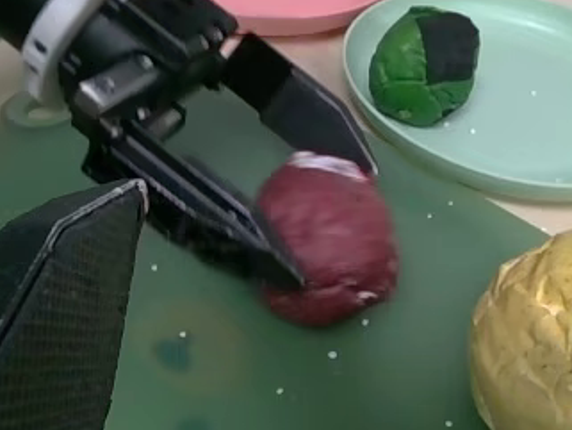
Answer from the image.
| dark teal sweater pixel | Can't see any dark teal sweater |
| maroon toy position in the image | (x=328, y=239) |
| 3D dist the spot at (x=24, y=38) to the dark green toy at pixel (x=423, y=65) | 7.2 in |
